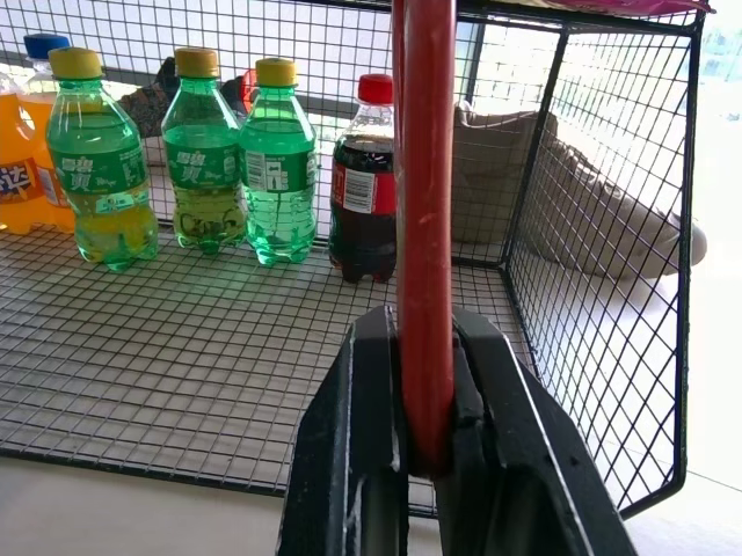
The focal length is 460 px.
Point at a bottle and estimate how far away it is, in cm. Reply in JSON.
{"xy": [94, 144], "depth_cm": 31.7}
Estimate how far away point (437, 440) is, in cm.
6.3
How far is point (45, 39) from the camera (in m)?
0.333
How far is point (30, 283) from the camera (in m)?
0.341
